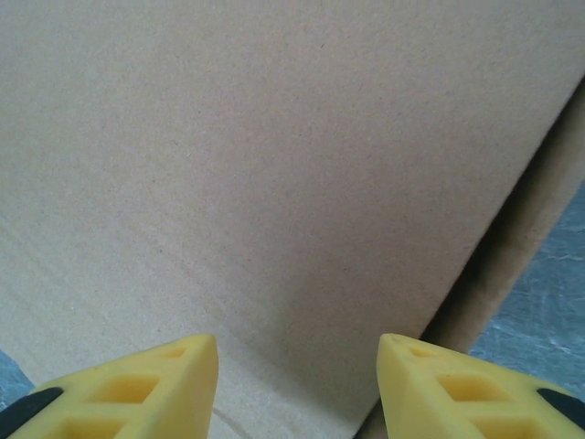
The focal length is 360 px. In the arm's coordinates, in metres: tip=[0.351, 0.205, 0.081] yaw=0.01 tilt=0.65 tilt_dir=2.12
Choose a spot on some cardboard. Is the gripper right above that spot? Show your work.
Cardboard: pixel (279, 178)
Where the gripper would land: (321, 333)
Offset right in the image ~ -0.012 m
Offset up in the image ~ 0.050 m
Image right, in the arm's axes = (cos(yaw), sin(yaw)) = (cos(0.01), sin(0.01)) = (1.000, 0.010)
Image up, in the arm's axes = (-sin(yaw), cos(yaw)) = (-0.010, 1.000)
Move = offset right * image right + offset up * image up = -0.012 * (1.000, 0.010) + 0.050 * (-0.010, 1.000) = (-0.013, 0.050) m
Target = tip + move = (0.351, 0.205) + (-0.013, 0.050) = (0.338, 0.255) m
Length of the move = sqrt((-0.013)**2 + 0.050**2) = 0.052 m
Lined up (within 0.02 m)? 0.052 >= 0.02, so no
